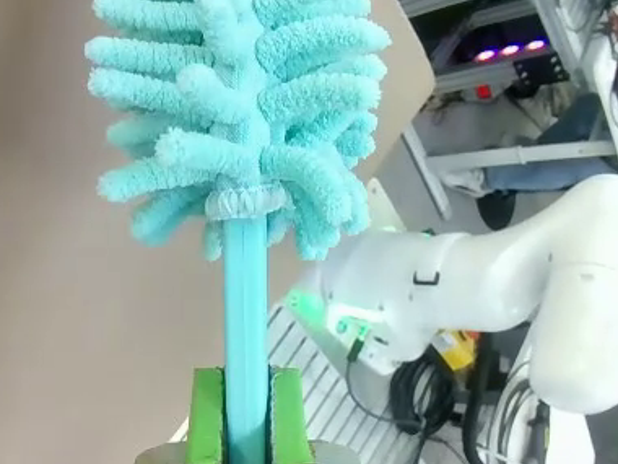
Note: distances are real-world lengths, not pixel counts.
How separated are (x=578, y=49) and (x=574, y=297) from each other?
1209mm

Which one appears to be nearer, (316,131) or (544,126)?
(316,131)

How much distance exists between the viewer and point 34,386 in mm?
376

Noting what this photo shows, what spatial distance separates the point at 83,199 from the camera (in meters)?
0.41

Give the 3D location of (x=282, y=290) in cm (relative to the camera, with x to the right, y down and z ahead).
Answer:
(-2.4, 5.3, 53.2)

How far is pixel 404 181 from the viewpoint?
206.8 cm

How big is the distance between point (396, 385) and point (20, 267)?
0.62 m

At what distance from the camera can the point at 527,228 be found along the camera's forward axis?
607 millimetres

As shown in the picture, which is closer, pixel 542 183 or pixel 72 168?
pixel 72 168

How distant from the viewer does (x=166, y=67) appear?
0.369ft

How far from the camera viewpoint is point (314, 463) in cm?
11.3

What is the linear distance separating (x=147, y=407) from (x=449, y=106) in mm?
1997

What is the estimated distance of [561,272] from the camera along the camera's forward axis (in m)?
0.55

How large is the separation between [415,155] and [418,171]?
0.07m

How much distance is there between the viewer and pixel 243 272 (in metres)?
0.12

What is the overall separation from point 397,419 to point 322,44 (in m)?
0.83

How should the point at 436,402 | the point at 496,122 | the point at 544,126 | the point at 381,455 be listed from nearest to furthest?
1. the point at 381,455
2. the point at 436,402
3. the point at 496,122
4. the point at 544,126

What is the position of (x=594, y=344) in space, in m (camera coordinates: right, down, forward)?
(0.270, 0.101, 0.506)

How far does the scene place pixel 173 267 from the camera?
45.6 cm

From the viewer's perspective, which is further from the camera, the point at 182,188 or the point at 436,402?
the point at 436,402

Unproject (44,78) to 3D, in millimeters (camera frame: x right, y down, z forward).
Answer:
(-185, -111, 383)

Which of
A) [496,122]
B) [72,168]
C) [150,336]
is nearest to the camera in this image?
[72,168]
